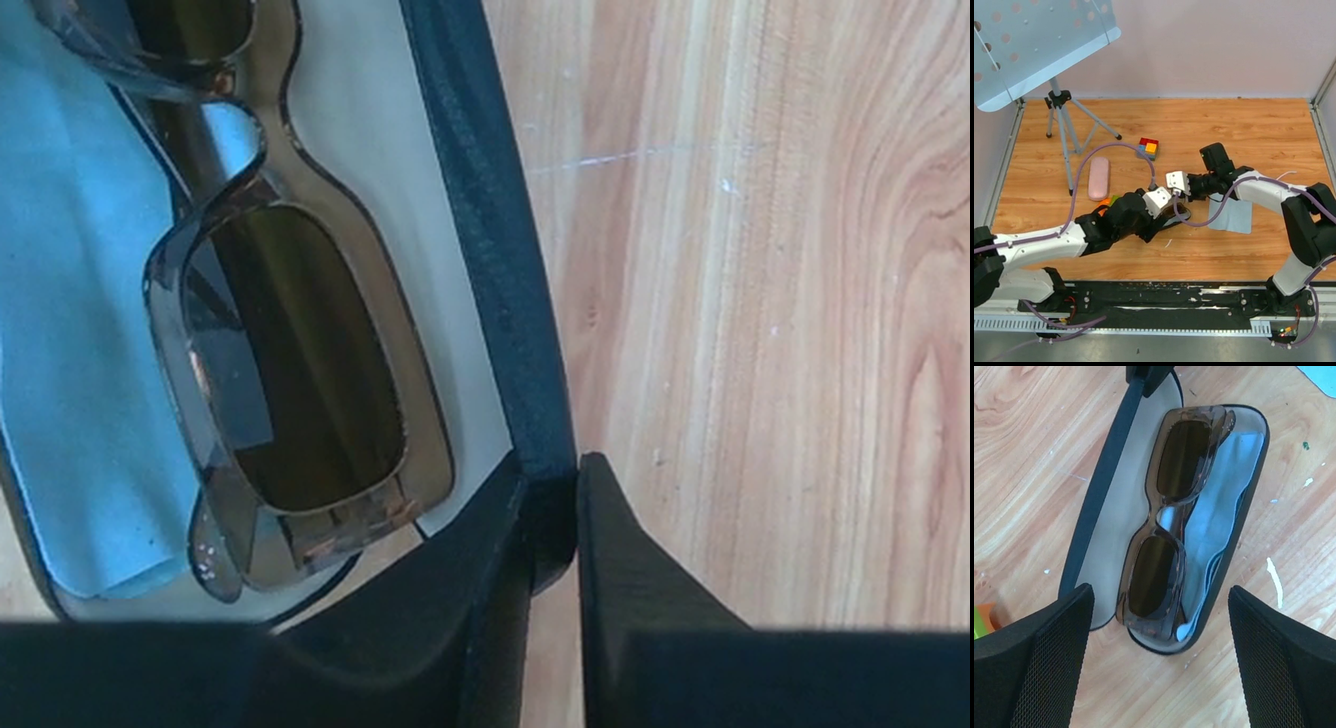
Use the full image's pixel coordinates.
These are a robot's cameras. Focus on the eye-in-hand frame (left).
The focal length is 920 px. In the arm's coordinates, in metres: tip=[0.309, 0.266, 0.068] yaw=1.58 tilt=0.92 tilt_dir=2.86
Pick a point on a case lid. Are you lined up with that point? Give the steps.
Case lid: at (476, 170)
Spot straight below the gripper: (483, 446)
Error right in the picture ≈ -0.016 m
Error up in the picture ≈ 0.047 m
Picture right, in the arm's axes = (cos(yaw), sin(yaw)) = (cos(1.58), sin(1.58)) = (-0.009, 1.000)
Picture up, in the arm's axes = (-sin(yaw), cos(yaw)) = (-1.000, -0.009)
Move = error right · picture right + error up · picture up = -0.016 · (-0.009, 1.000) + 0.047 · (-1.000, -0.009) = (-0.047, -0.016) m
New position = tip + move = (0.309, 0.266) + (-0.047, -0.016) = (0.262, 0.250) m
Length of the move = √((-0.047)² + (-0.016)²) = 0.050 m
Lined up (within 0.02 m)? 0.050 ≥ 0.02, so no
